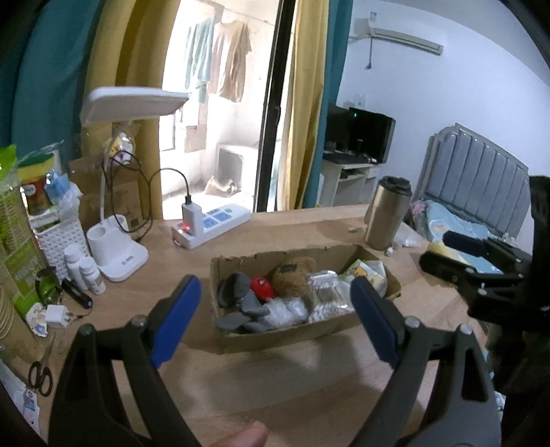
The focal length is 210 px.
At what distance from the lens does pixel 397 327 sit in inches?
2.77

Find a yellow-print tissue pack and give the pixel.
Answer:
(364, 273)

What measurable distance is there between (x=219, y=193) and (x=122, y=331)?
238.9 centimetres

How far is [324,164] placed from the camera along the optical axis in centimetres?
132.3

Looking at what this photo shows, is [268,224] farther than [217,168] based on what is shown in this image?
No

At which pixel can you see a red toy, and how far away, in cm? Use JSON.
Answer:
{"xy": [263, 286], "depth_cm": 28.6}

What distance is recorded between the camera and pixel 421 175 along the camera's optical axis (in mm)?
1730

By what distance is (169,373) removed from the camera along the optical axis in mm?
184

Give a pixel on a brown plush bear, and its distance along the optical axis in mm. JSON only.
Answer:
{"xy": [293, 276], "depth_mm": 281}

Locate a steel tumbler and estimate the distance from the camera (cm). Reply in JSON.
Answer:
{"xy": [387, 215], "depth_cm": 42.0}

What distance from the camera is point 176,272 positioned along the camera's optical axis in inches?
13.39

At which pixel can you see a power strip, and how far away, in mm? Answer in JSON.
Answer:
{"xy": [212, 224], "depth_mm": 442}

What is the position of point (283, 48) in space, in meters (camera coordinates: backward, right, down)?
(-0.935, 0.060, -1.031)

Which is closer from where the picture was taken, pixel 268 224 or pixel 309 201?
pixel 268 224

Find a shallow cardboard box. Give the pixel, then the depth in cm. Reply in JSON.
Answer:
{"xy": [275, 339], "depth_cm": 21.7}

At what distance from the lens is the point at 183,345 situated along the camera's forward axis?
226 mm

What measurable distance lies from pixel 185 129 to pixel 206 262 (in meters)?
2.242

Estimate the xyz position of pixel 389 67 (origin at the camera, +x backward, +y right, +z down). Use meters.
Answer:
(-1.474, 1.185, -1.577)

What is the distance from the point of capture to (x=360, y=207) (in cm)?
67.5

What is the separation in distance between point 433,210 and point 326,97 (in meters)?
1.226

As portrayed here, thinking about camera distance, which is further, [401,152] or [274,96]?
[401,152]

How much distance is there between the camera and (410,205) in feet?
5.551

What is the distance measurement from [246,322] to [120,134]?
17.62 inches
